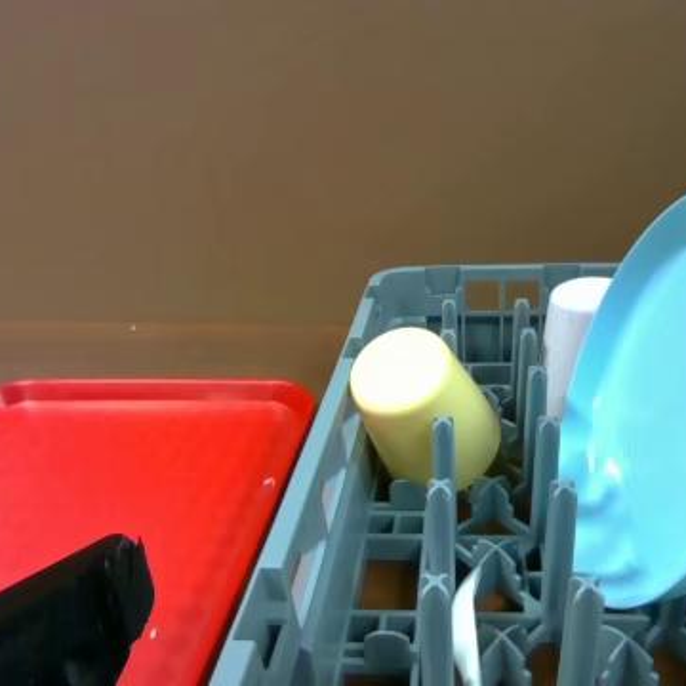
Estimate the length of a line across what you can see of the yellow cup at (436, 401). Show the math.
Real span ≈ 6.2 cm
Edge pixels: (374, 443), (471, 379)
Span in pixels = √((471 − 374)² + (443 − 379)²) = 116 px
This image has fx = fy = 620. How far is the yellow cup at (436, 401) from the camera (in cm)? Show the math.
Depth = focal length × real span ÷ span in pixels = 620 × 6.2 ÷ 116 = 33.1 cm
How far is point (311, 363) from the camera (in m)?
0.566
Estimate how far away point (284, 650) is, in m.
0.209
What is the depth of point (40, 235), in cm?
64.5
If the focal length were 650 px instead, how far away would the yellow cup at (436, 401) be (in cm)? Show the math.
Depth = focal length × real span ÷ span in pixels = 650 × 6.2 ÷ 116 = 34.7 cm
